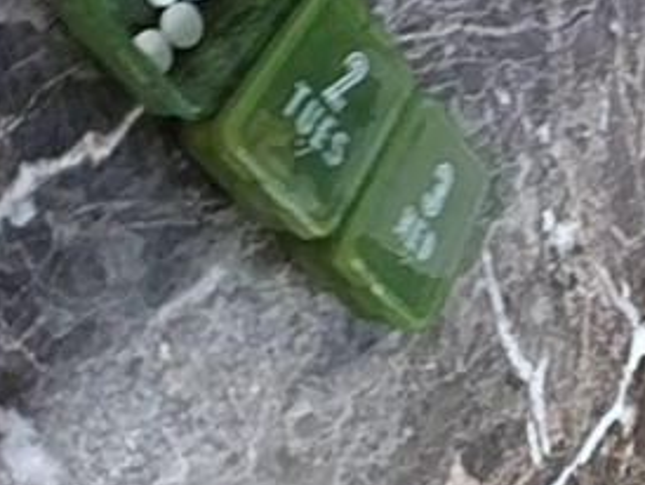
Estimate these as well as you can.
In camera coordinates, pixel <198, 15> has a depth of 124 millimetres.
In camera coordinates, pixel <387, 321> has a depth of 147 millimetres.
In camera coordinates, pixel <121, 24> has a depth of 117 millimetres.
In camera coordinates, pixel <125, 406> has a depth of 137 millimetres.
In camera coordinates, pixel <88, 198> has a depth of 131 millimetres.
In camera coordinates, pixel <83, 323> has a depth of 131 millimetres.
